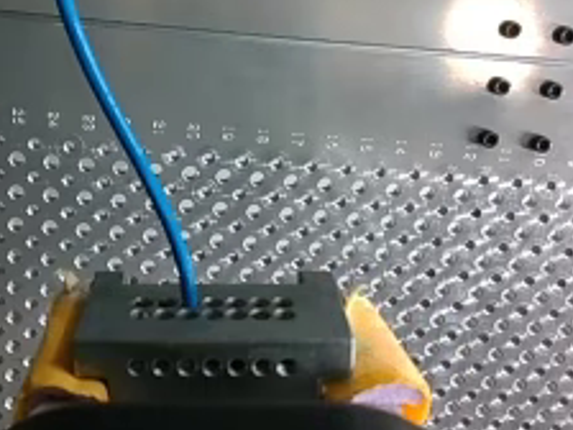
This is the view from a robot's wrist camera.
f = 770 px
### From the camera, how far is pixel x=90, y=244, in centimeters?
44.9 cm.

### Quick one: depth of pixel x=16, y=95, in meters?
Somewhere near 0.418 m.

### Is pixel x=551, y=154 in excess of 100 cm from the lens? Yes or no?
no

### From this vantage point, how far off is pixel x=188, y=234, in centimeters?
I'd estimate 45.5 cm.

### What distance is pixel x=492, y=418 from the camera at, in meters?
Around 0.516 m.

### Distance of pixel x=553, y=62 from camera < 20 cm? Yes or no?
no

